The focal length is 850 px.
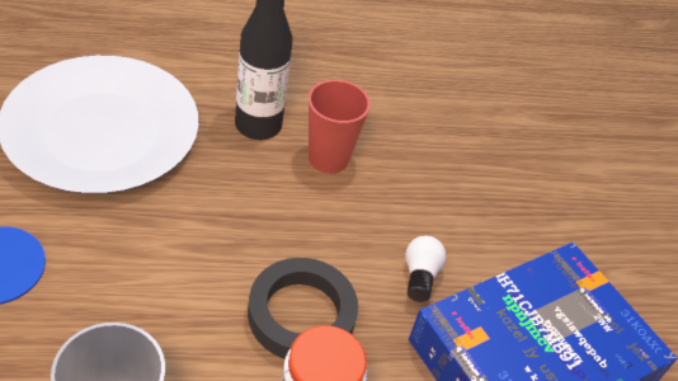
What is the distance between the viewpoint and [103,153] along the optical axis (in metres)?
1.001

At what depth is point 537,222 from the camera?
1029 mm

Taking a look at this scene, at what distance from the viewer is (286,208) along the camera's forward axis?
3.244 ft

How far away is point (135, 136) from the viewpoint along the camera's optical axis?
102.5 centimetres

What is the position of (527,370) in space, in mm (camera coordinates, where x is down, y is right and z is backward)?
(172, 180, -823)

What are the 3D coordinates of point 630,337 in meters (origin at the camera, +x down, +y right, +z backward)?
(0.147, 0.292, -0.865)

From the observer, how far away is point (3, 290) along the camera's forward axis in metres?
0.861

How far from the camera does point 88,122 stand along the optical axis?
1.030m

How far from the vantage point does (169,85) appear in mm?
1069

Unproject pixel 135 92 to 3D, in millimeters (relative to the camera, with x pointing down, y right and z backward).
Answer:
(-124, -257, -1071)

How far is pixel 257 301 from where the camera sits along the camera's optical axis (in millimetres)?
871

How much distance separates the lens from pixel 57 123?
1021 millimetres
